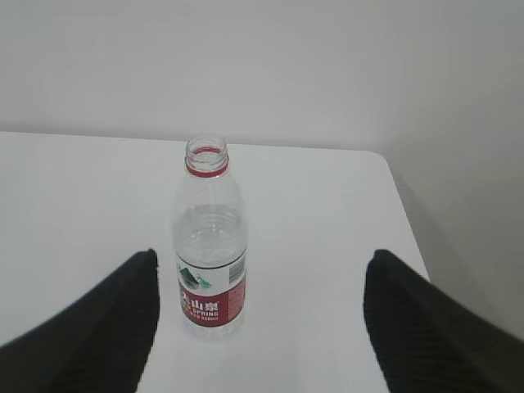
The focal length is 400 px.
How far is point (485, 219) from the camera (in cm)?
78.0
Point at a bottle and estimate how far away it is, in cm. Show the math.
Position in the image: (210, 225)
Opposite edges: (173, 237), (246, 237)
Span in the image = 246 - 173 = 73 px
Real span ≈ 6.0 cm
Distance from the camera = focal length * real span / span in the image = 400 * 6.0 / 73 = 32.9 cm
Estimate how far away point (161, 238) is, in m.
0.50
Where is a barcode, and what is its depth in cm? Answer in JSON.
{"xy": [237, 269], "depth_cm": 34.3}
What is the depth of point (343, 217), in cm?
55.0
